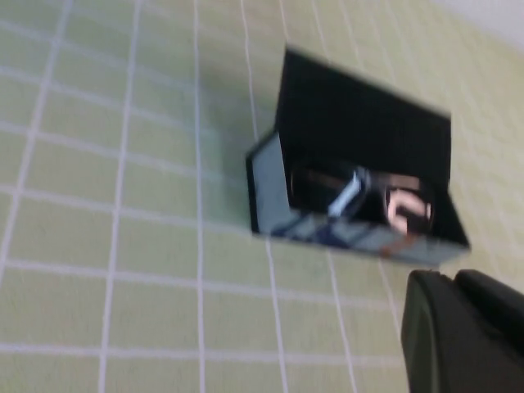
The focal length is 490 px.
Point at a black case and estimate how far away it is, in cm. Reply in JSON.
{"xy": [336, 116], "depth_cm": 33.0}
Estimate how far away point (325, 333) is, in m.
0.284
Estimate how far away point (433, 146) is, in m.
0.371
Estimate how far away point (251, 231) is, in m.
0.302
